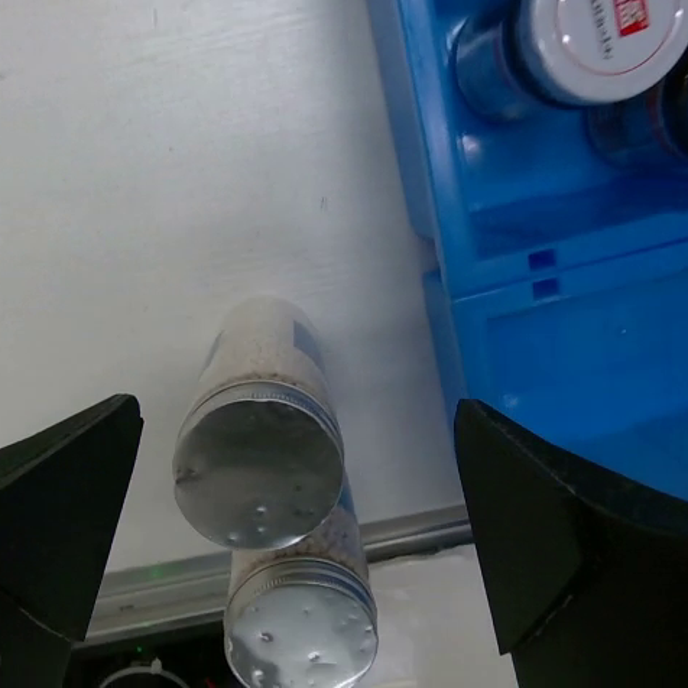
To get my fingers lined up with the blue plastic three-compartment bin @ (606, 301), which way and how far do I move sideways?
right by 17.4 cm
Tell the distance of the fingers tips to the bottle @ (567, 51).
approx. 16.4 cm
Is the gripper going to be short of the blue plastic three-compartment bin even after moving 7 cm in the direction it points?
yes
